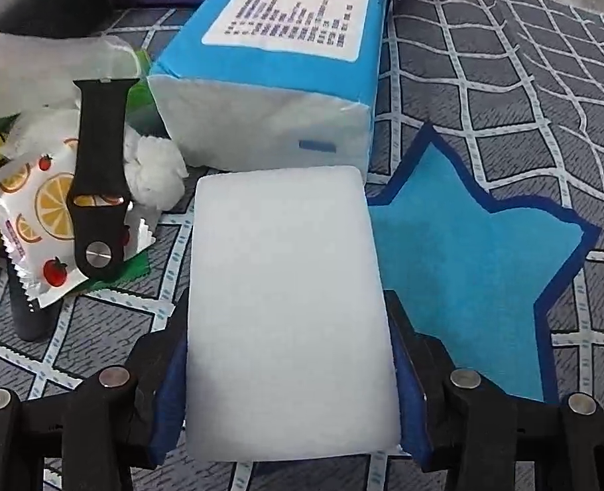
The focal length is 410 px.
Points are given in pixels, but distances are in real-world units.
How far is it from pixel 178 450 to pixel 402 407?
0.264 feet

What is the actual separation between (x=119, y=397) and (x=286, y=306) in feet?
0.152

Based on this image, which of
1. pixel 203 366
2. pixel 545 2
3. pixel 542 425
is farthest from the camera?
pixel 545 2

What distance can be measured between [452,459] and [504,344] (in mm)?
84

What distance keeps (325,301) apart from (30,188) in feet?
0.434

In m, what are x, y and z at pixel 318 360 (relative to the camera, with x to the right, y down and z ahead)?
(0.004, 0.028, 0.096)

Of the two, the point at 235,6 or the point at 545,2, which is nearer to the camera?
the point at 235,6

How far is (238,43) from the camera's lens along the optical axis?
0.477 feet

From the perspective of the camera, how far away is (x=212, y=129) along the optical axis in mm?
160

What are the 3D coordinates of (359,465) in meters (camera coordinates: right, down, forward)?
(0.019, 0.072, 0.119)

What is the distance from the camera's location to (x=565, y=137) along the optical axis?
185 mm

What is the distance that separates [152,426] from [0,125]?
0.167m

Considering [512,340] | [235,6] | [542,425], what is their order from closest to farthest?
1. [542,425]
2. [512,340]
3. [235,6]

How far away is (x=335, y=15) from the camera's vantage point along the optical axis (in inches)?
6.17

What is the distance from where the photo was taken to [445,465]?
0.068 m

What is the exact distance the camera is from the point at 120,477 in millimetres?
56

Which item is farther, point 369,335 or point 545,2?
point 545,2

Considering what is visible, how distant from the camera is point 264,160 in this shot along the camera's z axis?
0.172 meters

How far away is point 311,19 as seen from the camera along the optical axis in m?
0.154

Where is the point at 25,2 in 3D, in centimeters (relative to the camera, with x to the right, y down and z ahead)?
(-18.2, -15.2, 18.5)

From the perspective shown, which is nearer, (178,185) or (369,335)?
(369,335)

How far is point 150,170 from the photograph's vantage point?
0.160 meters

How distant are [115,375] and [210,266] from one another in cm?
4.1
